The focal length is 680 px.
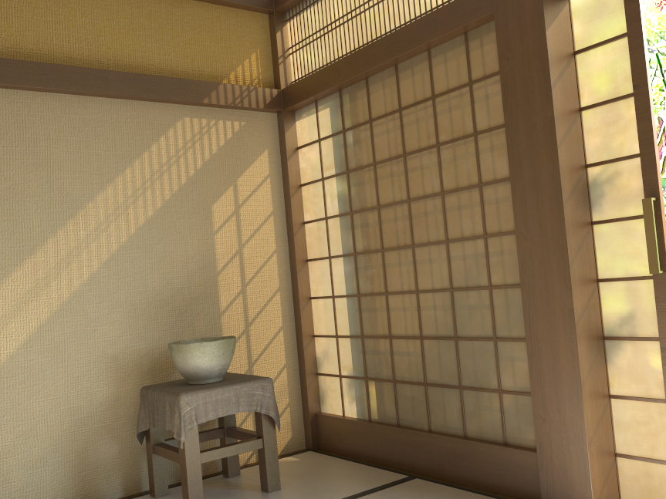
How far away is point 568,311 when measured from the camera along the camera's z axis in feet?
9.34

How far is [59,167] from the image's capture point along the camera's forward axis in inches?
146

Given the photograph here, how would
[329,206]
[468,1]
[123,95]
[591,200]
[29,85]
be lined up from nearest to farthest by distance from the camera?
[591,200] → [468,1] → [29,85] → [123,95] → [329,206]

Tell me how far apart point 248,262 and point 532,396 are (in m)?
2.03

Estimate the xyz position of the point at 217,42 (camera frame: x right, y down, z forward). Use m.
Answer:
(-0.73, -1.31, 4.36)

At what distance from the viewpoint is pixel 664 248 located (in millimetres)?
2703

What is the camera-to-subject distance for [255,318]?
14.3ft

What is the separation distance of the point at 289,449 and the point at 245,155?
192cm

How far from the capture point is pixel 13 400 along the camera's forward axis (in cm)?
347

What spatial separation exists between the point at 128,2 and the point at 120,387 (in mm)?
2226

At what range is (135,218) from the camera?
394 centimetres

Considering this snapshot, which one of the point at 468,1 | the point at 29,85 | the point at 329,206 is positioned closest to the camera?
the point at 468,1

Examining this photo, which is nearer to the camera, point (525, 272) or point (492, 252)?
point (525, 272)

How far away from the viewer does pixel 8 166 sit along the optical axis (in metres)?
3.56

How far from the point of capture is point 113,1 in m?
3.98

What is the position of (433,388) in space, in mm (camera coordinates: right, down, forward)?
(535, 741, 3637)

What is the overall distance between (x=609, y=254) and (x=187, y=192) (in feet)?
7.97

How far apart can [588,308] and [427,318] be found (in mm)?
960

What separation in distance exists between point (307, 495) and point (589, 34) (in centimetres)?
255

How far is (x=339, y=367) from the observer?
14.1ft

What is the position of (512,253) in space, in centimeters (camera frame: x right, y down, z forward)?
(84, 2, 318)

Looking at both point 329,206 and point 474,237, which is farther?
point 329,206

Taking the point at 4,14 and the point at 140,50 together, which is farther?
the point at 140,50
